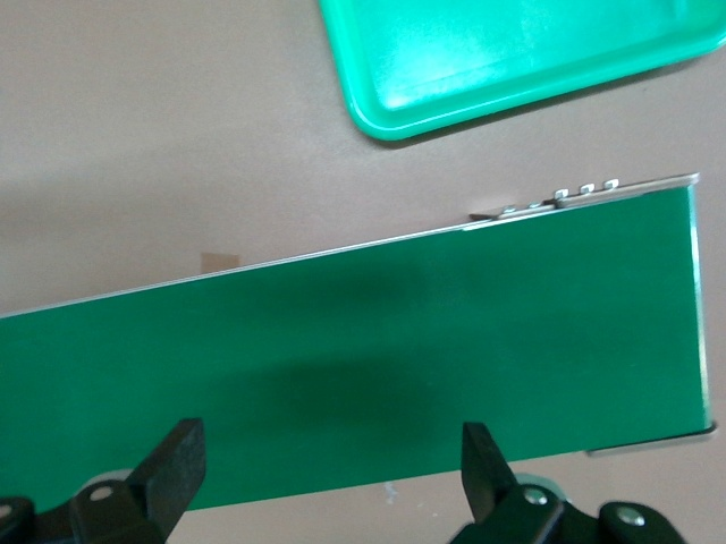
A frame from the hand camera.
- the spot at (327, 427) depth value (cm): 27.2
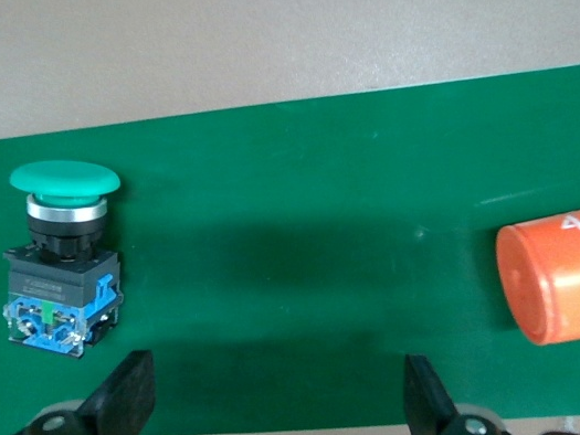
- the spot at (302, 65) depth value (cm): 24.5
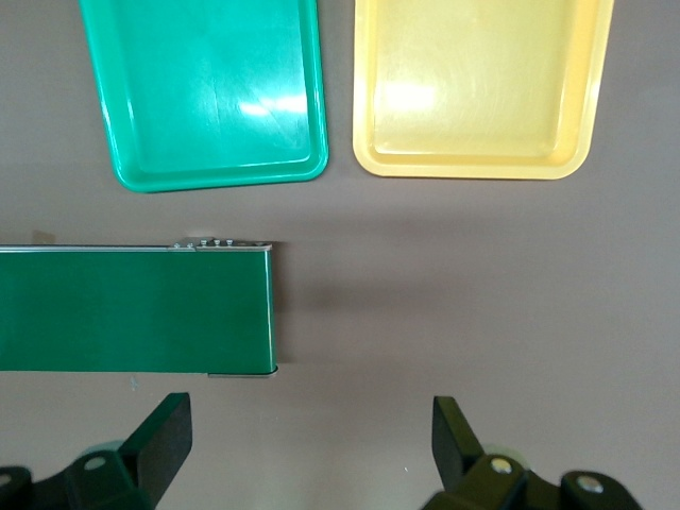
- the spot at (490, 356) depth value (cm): 55.2
